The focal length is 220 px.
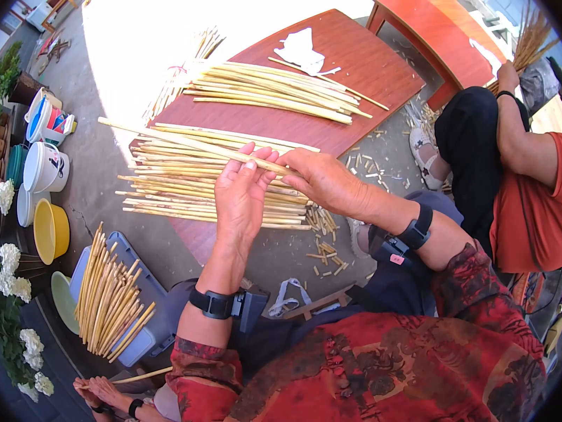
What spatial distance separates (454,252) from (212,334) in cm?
35.2

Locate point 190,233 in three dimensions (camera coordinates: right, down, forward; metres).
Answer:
(-0.230, 0.059, 0.516)

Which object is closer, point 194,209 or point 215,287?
point 215,287

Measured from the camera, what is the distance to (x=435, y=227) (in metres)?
0.236

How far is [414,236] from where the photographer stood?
24.8 centimetres

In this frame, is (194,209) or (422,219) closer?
(422,219)

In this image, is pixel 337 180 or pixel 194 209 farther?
pixel 194 209

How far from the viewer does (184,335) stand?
0.799 ft

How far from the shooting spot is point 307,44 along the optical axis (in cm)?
51.5

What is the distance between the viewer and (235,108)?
0.525 meters

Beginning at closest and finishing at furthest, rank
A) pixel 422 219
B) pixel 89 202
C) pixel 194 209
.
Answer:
1. pixel 422 219
2. pixel 194 209
3. pixel 89 202

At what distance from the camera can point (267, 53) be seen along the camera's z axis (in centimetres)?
52.3

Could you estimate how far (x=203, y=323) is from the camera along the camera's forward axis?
0.246 metres

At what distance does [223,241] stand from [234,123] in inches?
14.90

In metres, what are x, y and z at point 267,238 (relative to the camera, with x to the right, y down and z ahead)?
(-0.045, 0.091, 0.715)

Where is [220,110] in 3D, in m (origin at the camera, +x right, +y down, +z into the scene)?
(-0.162, -0.272, 0.527)

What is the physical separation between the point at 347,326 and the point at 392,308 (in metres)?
0.132

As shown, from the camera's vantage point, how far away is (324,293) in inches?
27.67

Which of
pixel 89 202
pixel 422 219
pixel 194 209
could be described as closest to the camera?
pixel 422 219

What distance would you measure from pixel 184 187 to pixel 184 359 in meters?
0.394

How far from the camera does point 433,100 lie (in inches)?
26.01

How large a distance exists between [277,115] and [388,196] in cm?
38.2

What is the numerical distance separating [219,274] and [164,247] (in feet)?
1.981
